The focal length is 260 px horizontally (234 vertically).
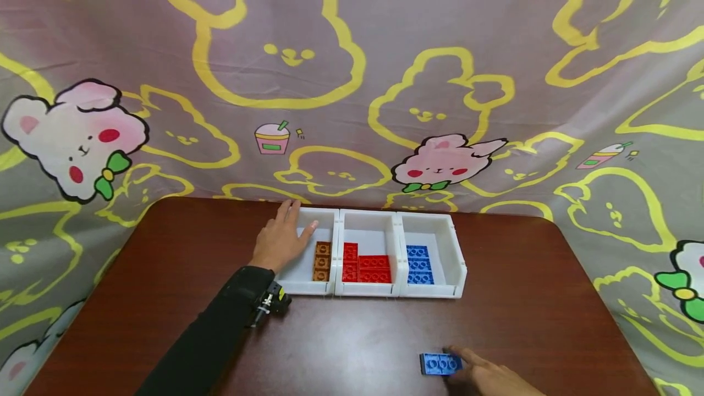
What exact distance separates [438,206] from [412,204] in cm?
6.6

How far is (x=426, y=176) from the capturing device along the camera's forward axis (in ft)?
1.751

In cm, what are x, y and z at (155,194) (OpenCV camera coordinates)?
(-45.5, -1.0, 59.3)

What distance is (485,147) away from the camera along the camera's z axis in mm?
458

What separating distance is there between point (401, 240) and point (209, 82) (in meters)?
0.417

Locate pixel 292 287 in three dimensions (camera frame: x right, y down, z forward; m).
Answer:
(-0.117, 0.179, 0.477)

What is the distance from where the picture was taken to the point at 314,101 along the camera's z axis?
1.223ft

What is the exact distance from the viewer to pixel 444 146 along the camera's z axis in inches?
17.94

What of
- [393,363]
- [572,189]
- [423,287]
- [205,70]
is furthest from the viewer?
[572,189]

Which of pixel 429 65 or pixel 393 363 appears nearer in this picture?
pixel 429 65

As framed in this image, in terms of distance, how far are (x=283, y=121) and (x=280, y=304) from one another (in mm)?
323

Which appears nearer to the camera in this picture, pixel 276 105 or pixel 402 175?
pixel 276 105

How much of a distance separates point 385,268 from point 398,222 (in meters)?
0.109

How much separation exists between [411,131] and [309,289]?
354mm

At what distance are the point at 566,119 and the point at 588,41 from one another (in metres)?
0.145

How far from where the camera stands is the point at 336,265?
1.548 ft

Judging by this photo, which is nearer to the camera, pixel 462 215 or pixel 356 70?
pixel 356 70

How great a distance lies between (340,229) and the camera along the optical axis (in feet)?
1.714

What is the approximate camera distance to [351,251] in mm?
549

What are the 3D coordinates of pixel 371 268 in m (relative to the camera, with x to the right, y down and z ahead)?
(0.031, 0.159, 0.540)

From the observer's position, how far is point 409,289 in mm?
495

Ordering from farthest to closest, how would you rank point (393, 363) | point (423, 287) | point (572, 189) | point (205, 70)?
point (572, 189) → point (423, 287) → point (393, 363) → point (205, 70)

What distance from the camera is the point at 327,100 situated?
1.220ft
